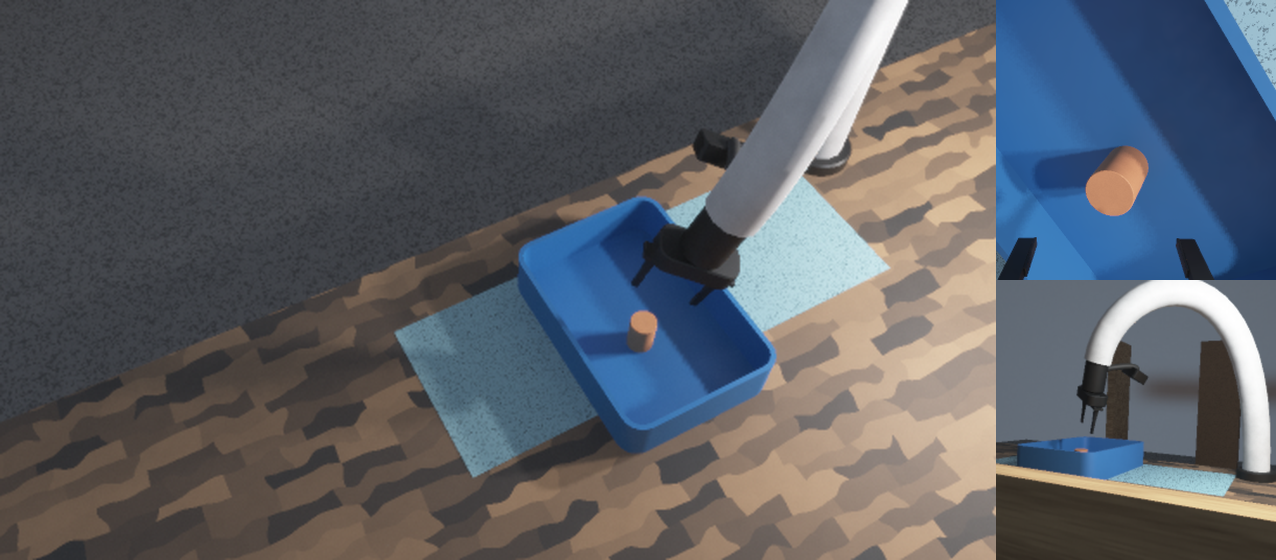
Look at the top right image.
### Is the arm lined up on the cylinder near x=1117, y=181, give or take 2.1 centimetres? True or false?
true

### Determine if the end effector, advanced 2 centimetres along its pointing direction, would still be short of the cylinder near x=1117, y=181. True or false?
true

